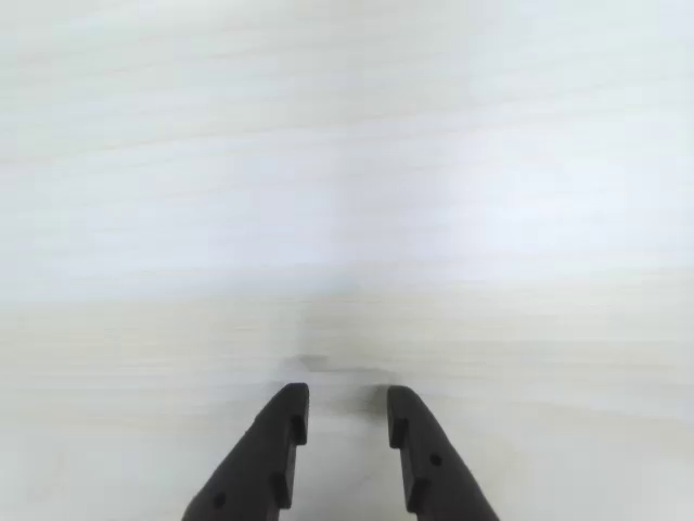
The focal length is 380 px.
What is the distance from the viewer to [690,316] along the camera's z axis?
0.367ft

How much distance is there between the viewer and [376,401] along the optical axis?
0.418 ft
